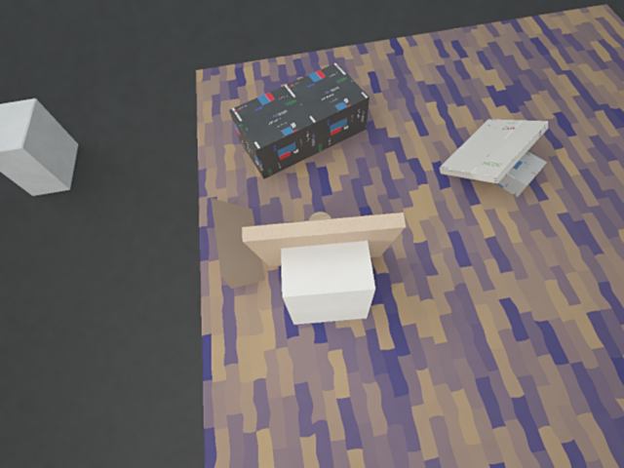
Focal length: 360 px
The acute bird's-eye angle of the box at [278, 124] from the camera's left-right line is 30 deg.
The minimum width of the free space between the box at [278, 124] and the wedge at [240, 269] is 61 millimeters.
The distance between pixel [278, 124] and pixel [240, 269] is 241 millimeters.
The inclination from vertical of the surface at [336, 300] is 0 deg.
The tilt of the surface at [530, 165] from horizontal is 0 deg.
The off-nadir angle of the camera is 28 deg.
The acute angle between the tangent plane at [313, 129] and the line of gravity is 1 deg.
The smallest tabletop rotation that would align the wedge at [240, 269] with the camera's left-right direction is 76 deg.
